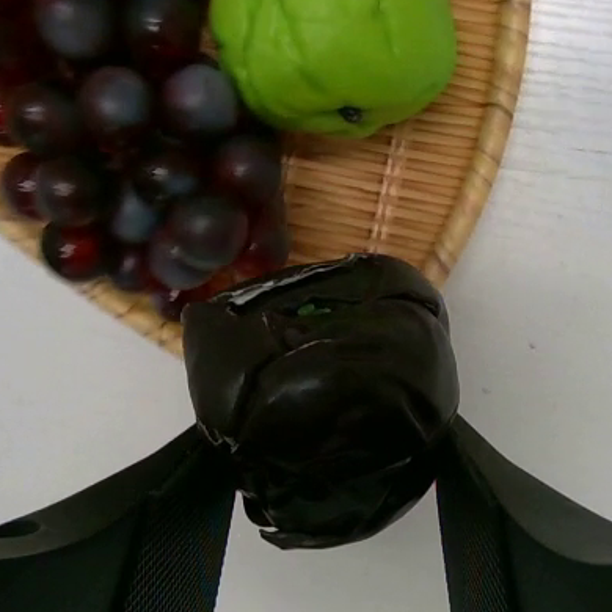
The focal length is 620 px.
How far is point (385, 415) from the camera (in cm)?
11.3
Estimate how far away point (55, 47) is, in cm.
15.3
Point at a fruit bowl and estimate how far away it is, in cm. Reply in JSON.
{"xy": [402, 192], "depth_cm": 20.3}
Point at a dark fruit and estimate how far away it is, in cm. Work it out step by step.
Position in the image: (74, 10)
Edge pixels: (33, 15), (113, 15)
Span in the image = 113 - 33 = 80 px
Physical span: about 1.9 cm
Depth = focal length * physical span / span in the image = 620 * 1.9 / 80 = 14.7 cm
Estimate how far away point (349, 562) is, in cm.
27.5
